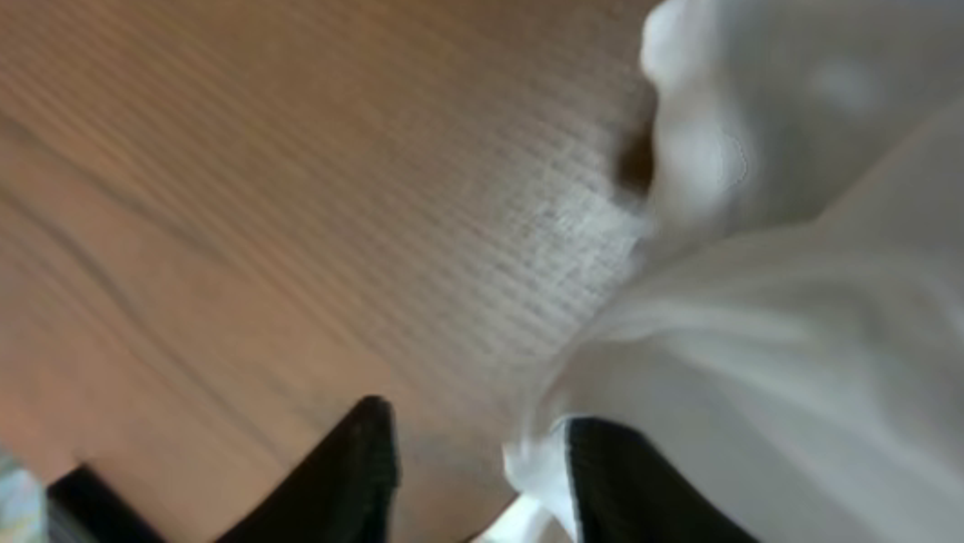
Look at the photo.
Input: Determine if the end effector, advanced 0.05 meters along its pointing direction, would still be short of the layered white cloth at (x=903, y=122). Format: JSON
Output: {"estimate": false}
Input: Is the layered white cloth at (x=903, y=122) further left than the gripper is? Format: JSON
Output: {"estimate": false}
